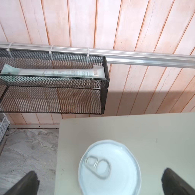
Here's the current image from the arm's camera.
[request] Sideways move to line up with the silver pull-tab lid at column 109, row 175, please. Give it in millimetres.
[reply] 13 mm right
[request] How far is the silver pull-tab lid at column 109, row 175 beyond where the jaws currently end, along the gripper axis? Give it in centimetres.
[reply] 3.8 cm
